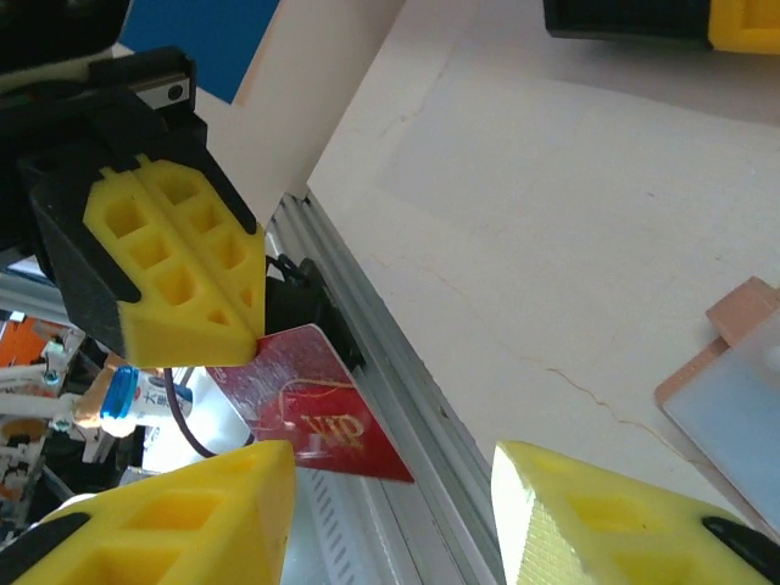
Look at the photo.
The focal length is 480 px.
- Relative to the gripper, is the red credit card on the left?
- Yes.
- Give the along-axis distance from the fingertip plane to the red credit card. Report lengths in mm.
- 45 millimetres.
